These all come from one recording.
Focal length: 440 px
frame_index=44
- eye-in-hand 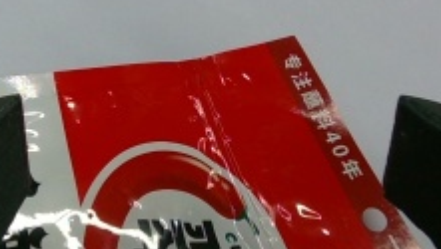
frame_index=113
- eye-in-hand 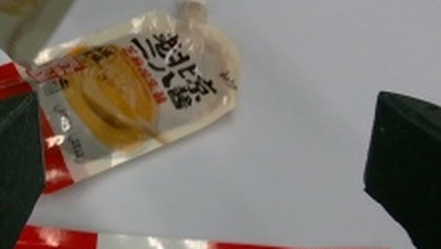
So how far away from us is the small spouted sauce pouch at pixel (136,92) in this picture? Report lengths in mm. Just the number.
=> 252
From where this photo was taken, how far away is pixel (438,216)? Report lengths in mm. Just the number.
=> 86
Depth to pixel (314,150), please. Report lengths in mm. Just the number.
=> 285
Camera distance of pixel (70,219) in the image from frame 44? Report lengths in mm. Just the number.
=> 126
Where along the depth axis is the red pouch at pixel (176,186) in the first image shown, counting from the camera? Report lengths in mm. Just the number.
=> 143
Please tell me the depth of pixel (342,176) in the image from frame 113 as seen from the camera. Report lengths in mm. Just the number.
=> 281
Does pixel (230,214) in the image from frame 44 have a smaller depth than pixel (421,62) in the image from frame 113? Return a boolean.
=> True
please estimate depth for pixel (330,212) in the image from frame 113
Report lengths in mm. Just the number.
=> 266
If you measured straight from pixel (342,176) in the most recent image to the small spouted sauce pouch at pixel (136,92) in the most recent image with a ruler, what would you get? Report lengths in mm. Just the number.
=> 136
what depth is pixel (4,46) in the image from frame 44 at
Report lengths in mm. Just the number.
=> 147
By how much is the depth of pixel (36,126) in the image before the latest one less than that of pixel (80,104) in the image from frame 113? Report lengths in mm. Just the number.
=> 97
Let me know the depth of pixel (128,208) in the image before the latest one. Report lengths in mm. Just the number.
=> 134
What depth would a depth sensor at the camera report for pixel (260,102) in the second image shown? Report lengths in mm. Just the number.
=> 293
